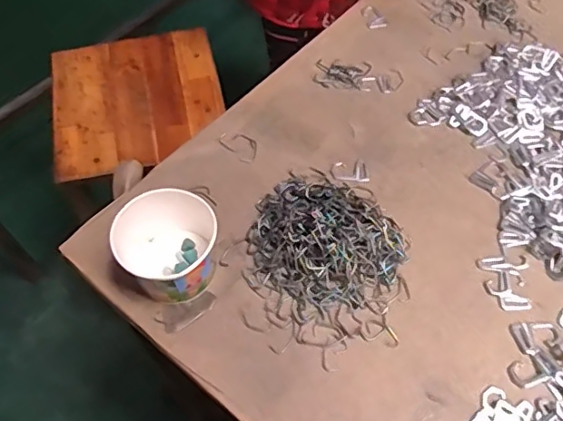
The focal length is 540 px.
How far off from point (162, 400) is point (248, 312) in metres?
0.901

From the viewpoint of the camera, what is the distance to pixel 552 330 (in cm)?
50.8

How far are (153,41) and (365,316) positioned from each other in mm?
704

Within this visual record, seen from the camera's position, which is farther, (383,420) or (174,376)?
(174,376)

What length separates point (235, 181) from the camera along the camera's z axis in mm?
608

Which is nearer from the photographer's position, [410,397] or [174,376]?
[410,397]

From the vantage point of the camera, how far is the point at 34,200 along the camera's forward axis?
5.128 ft

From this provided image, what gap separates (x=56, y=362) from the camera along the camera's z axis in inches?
51.58

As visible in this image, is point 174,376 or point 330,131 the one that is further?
point 174,376

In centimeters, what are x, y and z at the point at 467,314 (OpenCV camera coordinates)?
(17.9, 10.0, 52.1)

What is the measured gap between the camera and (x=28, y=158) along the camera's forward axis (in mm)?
1664

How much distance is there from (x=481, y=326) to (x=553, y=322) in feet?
0.222

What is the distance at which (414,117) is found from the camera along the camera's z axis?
0.656m

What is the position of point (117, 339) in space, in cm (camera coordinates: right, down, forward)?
(-39.2, 31.0, 129.6)

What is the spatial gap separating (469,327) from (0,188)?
4.933 ft

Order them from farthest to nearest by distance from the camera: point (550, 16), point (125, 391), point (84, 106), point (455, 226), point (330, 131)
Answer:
1. point (125, 391)
2. point (84, 106)
3. point (550, 16)
4. point (330, 131)
5. point (455, 226)

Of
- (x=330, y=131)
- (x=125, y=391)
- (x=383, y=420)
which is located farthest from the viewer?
(x=125, y=391)

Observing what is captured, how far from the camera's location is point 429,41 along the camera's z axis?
73.7cm

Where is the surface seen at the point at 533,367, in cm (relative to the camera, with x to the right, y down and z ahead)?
(22.8, 14.3, 49.1)

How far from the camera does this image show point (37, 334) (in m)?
1.365

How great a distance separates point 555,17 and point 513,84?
17.4 centimetres

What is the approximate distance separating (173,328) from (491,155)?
1.321 ft

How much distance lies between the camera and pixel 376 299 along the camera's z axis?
20.75 inches
